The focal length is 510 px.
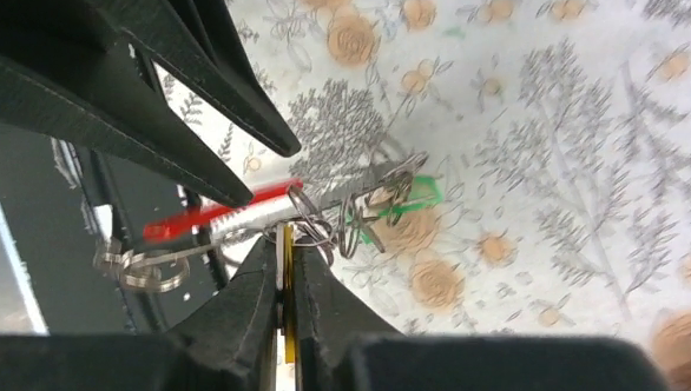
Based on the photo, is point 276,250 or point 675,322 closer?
point 276,250

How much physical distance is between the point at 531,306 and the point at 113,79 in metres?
0.25

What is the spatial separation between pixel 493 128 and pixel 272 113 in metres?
0.17

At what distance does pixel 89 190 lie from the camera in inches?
11.89

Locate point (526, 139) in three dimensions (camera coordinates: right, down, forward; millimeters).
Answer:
(98, -31, 290)

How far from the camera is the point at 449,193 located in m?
0.29

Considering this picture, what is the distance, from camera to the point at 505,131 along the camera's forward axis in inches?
11.42

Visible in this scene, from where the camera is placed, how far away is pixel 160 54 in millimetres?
129

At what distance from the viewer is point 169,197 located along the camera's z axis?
11.86 inches

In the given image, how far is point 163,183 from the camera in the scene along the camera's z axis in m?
0.30

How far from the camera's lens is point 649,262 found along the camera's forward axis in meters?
0.29

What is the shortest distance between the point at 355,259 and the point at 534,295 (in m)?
0.10

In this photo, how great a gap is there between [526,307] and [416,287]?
61 mm

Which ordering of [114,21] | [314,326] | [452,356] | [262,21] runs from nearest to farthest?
[452,356]
[314,326]
[114,21]
[262,21]

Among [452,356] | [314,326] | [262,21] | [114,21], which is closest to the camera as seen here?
[452,356]

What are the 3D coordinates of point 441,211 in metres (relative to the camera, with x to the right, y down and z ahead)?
(0.053, 0.009, 0.296)

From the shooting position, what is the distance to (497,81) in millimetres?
288

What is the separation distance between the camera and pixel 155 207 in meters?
0.30

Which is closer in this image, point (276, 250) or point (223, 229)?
point (276, 250)

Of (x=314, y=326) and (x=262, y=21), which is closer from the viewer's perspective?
(x=314, y=326)

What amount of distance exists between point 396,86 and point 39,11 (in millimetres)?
195

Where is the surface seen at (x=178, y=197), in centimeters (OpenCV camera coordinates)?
(-10.2, 0.1, 30.1)

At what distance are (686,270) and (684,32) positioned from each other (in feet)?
0.41
